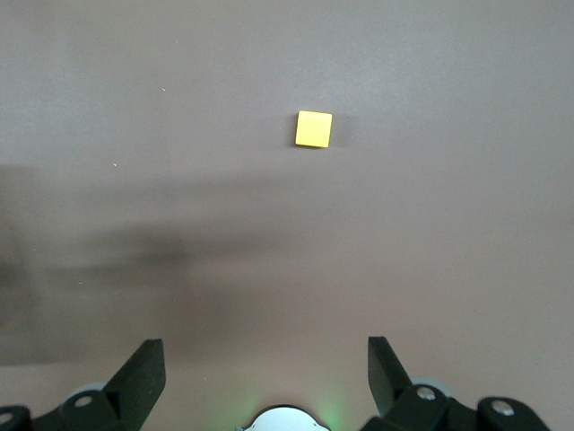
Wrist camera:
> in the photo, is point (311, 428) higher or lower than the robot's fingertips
Point (311, 428) is lower in the photo.
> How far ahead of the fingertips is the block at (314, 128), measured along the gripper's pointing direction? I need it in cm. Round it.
That'd be 38 cm.
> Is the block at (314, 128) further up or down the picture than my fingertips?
In the picture, the block at (314, 128) appears further up.
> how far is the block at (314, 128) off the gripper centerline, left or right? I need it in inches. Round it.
Just about 2 in to the right.
